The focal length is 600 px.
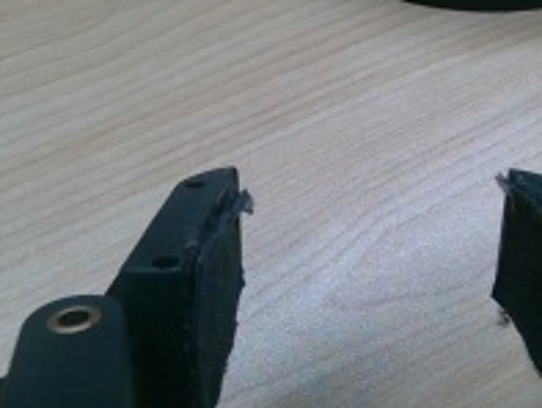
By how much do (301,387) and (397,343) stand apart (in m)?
0.024

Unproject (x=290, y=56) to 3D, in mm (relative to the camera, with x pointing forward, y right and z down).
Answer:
(191, 7, -48)

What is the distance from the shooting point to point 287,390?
0.129 metres

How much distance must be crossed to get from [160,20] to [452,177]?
0.112m

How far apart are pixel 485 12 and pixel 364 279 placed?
11.4 centimetres

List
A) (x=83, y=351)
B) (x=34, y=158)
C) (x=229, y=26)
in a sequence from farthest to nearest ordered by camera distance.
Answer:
(x=229, y=26)
(x=34, y=158)
(x=83, y=351)

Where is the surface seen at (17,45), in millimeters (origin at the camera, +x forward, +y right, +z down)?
(199, -82, -52)

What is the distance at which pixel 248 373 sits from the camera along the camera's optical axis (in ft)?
0.434

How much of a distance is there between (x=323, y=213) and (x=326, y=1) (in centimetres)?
9.0

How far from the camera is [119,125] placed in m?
0.177

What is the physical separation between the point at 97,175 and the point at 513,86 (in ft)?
0.412

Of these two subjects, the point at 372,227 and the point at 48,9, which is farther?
the point at 48,9

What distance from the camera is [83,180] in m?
0.165

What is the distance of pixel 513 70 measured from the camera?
0.183 m

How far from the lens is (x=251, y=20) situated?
0.203 metres

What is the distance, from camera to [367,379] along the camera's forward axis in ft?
0.426

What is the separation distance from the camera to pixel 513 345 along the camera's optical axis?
13.2 centimetres

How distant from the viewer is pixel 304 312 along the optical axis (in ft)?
0.458

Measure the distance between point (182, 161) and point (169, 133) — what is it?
0.011 meters

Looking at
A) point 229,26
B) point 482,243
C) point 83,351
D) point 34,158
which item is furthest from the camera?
point 229,26

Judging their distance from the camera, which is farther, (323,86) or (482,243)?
(323,86)

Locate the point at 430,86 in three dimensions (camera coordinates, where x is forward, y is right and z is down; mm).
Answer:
(180, 49, -36)

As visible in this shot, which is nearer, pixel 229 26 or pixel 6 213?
pixel 6 213
